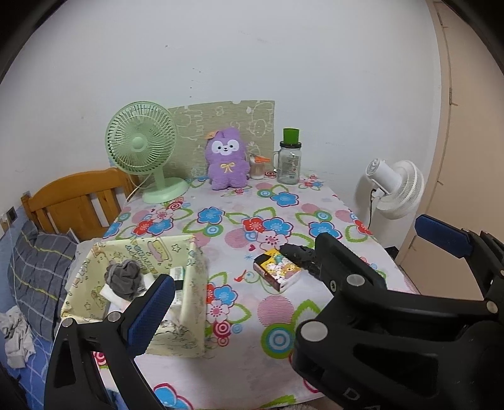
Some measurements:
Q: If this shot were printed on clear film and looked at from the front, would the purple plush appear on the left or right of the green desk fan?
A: right
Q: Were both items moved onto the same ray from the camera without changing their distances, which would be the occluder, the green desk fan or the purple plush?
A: the green desk fan
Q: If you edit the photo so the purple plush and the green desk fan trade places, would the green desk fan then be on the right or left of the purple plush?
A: right
